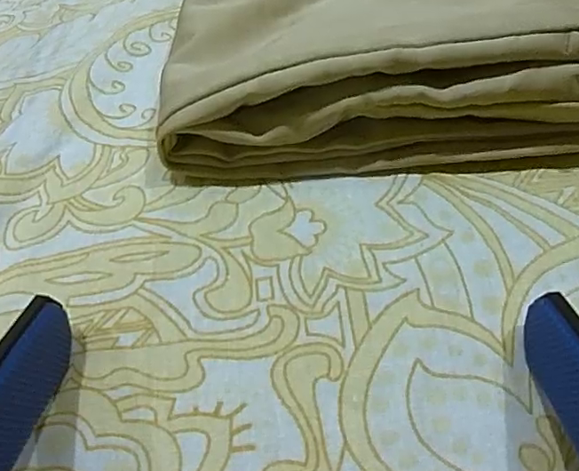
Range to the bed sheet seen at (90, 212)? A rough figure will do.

around 14 cm

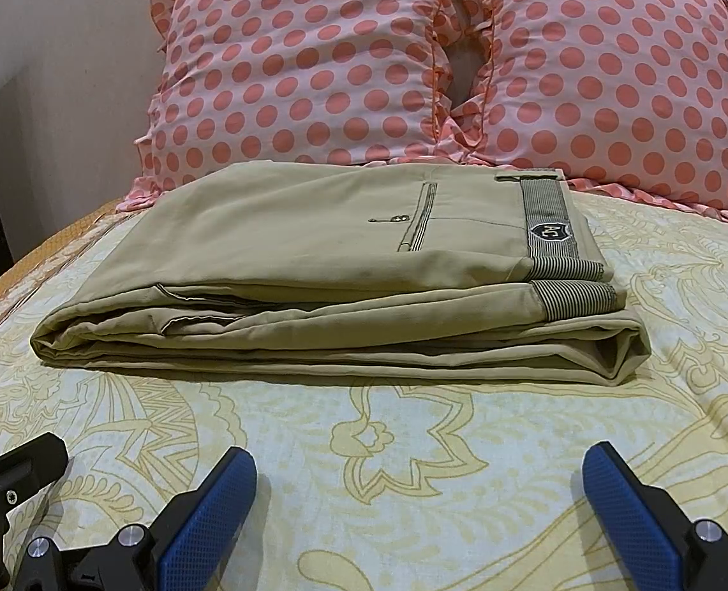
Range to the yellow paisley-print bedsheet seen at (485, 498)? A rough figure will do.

around 10 cm

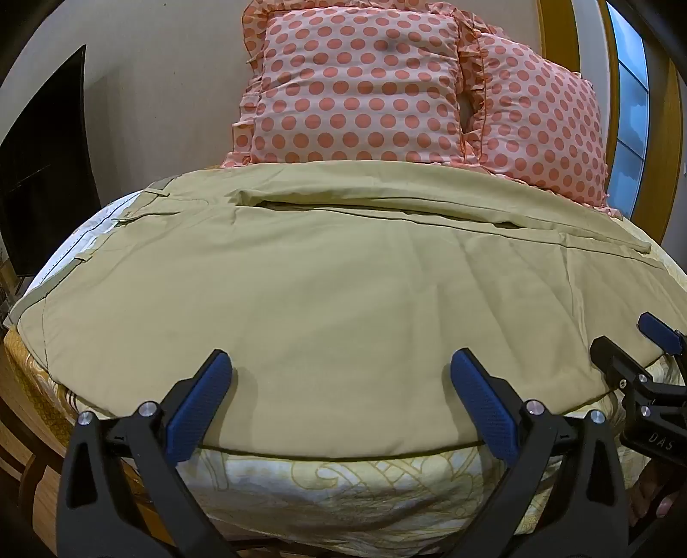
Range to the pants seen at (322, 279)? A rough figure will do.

around 16 cm

